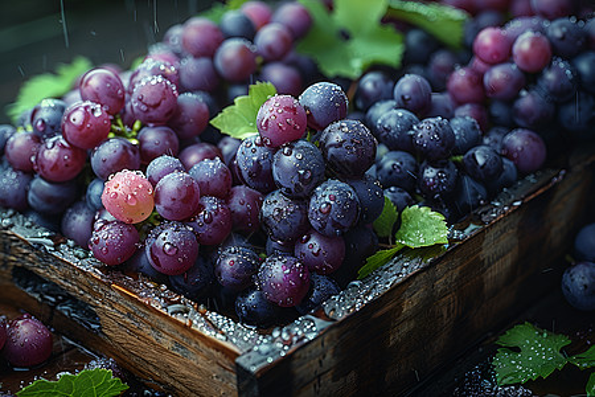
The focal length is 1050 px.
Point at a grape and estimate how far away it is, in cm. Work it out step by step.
Location: (348, 147)
Endpoints: (329, 125), (366, 170)
Size in the image = sqrt((366 - 329)**2 + (170 - 125)**2) = 58 px
Actual size ~ 2.1 cm
Distance = focal length * actual size / size in the image = 1050 * 2.1 / 58 = 38.0 cm
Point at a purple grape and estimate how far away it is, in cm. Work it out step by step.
Location: (298, 168)
Endpoints: (292, 196), (304, 140)
Size in the image = sqrt((304 - 292)**2 + (196 - 140)**2) = 57 px
Actual size ~ 2.0 cm
Distance = focal length * actual size / size in the image = 1050 * 2.0 / 57 = 36.8 cm
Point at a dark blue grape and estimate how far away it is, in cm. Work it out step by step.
Location: (333, 208)
Endpoints: (328, 234), (339, 181)
Size in the image = sqrt((339 - 328)**2 + (234 - 181)**2) = 54 px
Actual size ~ 1.9 cm
Distance = focal length * actual size / size in the image = 1050 * 1.9 / 54 = 36.9 cm
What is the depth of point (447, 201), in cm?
42.6
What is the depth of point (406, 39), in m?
0.544
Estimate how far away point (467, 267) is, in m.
0.411
